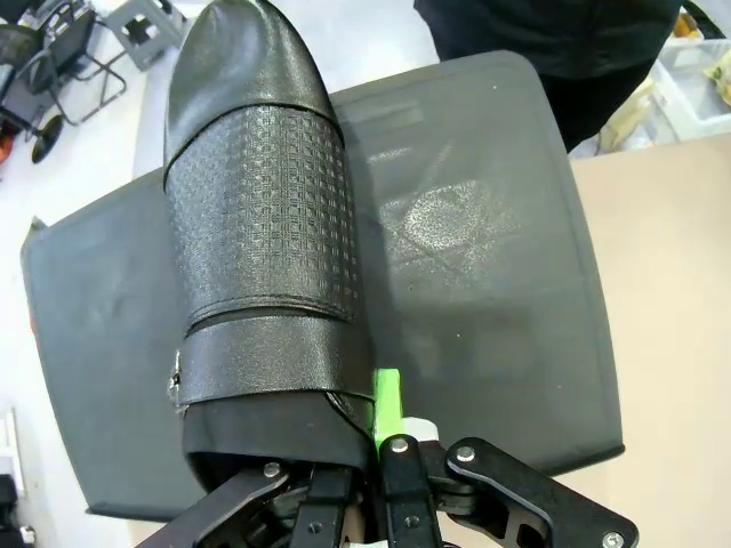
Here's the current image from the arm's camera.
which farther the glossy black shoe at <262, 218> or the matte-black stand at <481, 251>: the matte-black stand
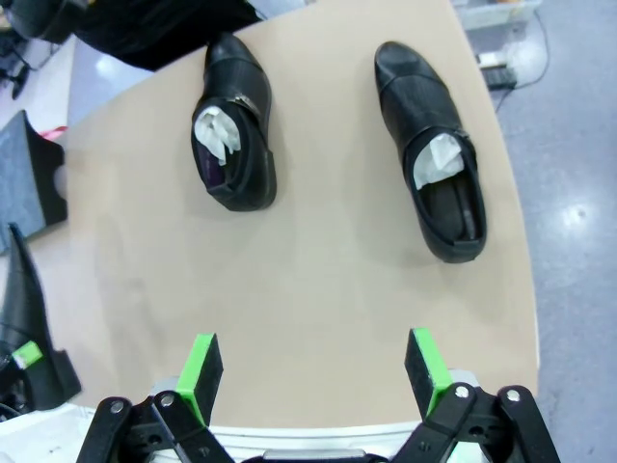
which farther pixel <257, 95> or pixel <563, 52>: pixel <563, 52>
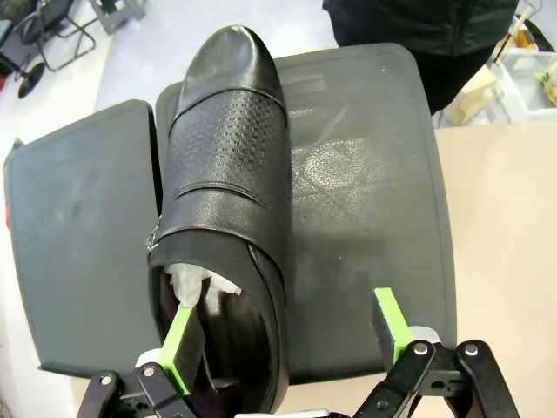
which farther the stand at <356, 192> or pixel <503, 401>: the stand at <356, 192>
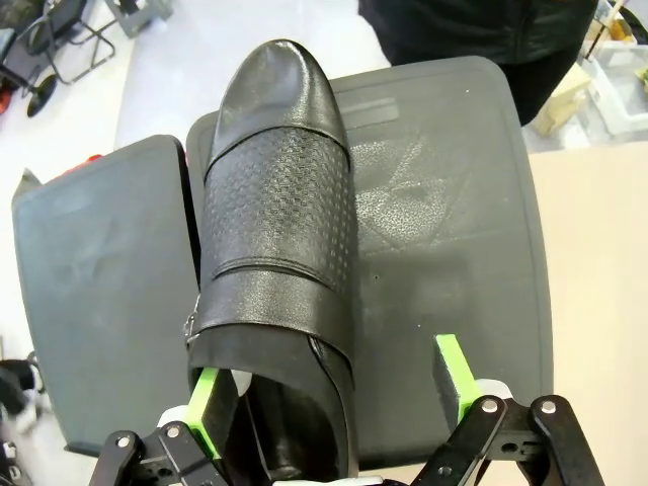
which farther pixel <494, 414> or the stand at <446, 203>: the stand at <446, 203>
